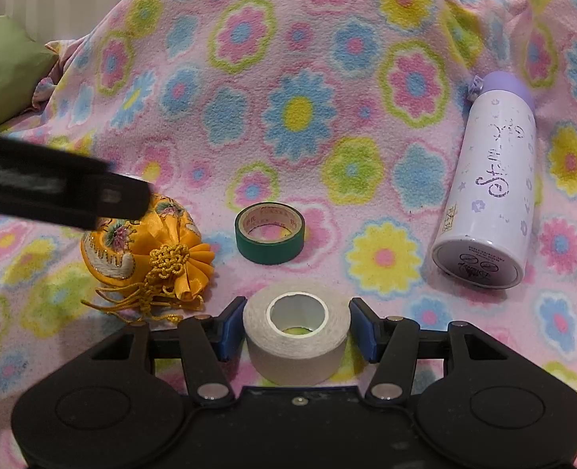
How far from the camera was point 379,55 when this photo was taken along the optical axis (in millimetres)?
209

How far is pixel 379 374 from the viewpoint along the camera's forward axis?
0.203ft

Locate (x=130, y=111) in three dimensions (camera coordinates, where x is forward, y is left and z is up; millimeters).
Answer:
(262, 168, 129)

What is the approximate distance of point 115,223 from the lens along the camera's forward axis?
144 millimetres

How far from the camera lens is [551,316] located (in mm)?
130

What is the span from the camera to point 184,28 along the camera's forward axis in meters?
0.24

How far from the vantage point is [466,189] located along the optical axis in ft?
0.51

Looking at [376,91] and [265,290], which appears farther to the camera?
[376,91]

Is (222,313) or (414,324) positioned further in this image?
(222,313)

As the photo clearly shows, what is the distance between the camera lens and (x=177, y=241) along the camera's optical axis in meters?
0.16

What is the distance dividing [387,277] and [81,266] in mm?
215

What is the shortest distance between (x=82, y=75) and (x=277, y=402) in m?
0.44

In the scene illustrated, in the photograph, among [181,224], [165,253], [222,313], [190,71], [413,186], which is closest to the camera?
[222,313]

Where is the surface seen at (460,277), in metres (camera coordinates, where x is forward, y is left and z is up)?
(0.171, -0.113, -0.029)

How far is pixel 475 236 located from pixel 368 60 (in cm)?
16.9

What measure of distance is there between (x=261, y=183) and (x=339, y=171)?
6.6 centimetres

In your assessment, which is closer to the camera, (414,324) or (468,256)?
(414,324)

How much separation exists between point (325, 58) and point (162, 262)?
0.663 feet

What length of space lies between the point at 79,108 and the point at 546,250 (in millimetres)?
535

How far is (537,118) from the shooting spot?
0.599 ft

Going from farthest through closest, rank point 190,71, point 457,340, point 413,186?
point 190,71
point 413,186
point 457,340

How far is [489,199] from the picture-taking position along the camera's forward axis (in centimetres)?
14.0

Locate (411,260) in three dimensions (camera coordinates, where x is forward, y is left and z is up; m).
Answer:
(0.190, -0.084, -0.018)
